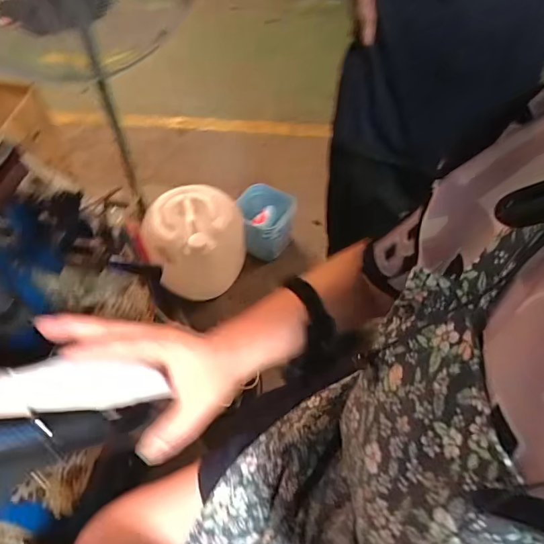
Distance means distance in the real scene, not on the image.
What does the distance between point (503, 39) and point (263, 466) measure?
883 millimetres

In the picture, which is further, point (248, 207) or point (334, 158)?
point (248, 207)

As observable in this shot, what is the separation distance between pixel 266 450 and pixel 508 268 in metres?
0.386

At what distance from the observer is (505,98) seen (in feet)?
3.068

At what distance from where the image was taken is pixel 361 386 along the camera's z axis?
1.217 feet

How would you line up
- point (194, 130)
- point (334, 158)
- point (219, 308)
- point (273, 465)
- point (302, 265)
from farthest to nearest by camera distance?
1. point (194, 130)
2. point (302, 265)
3. point (219, 308)
4. point (334, 158)
5. point (273, 465)

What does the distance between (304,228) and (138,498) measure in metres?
1.518

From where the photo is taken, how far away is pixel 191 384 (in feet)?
1.218

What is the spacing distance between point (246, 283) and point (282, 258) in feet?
0.744

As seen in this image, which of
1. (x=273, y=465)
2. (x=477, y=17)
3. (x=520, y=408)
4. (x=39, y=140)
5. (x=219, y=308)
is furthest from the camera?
(x=219, y=308)

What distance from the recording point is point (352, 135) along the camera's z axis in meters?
0.943

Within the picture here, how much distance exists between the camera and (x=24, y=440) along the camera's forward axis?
28.4cm

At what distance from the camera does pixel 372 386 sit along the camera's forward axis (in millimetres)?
346

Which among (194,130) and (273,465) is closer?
(273,465)

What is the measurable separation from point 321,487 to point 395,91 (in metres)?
0.758

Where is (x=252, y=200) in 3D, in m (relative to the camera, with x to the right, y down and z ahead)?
(-0.075, -0.280, 1.743)

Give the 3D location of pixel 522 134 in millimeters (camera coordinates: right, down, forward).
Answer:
(149, -82, 265)

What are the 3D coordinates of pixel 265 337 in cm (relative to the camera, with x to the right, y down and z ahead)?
(-0.6, 6.4, 43.7)

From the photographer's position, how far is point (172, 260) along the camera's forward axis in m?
1.508

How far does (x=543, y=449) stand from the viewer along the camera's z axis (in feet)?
0.644

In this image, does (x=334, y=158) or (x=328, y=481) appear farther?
(x=334, y=158)

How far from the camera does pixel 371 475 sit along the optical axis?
31.4 centimetres

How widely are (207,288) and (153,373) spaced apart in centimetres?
129.4
